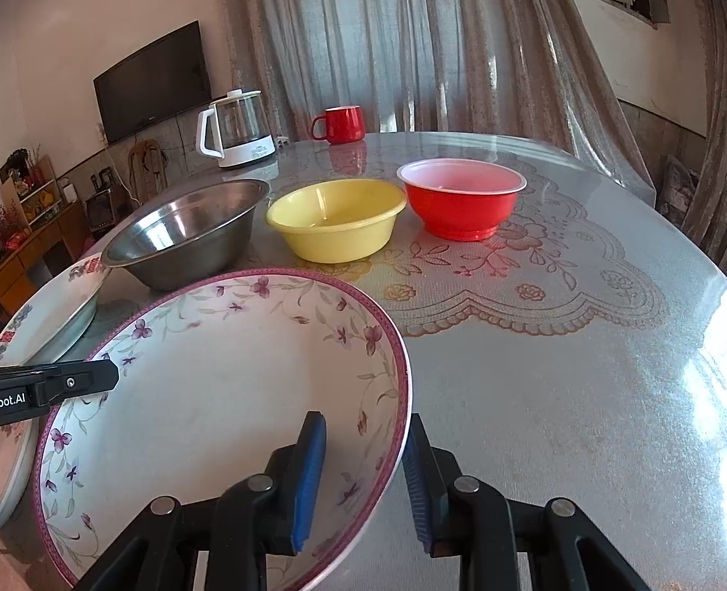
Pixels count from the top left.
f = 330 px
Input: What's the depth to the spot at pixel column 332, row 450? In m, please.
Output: Close to 0.122m.
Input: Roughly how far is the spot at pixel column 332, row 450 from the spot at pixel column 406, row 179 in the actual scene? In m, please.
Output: Around 0.214m.
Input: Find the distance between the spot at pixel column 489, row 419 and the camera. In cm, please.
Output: Roughly 13.6cm.
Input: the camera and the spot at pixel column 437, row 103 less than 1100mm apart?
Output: no
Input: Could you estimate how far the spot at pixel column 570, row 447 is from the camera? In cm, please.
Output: I'd say 11.6cm.
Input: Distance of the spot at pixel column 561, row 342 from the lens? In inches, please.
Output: About 6.7in from the camera.
